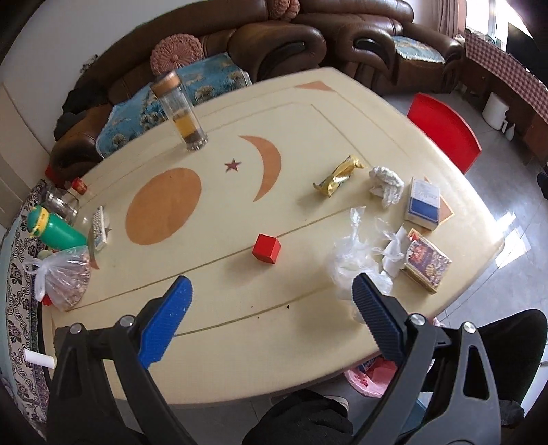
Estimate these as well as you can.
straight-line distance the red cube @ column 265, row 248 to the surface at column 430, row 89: 1973 mm
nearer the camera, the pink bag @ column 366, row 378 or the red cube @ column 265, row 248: the red cube
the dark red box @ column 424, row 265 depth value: 237 mm
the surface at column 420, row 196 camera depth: 290 mm
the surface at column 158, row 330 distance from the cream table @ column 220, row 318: 225 mm
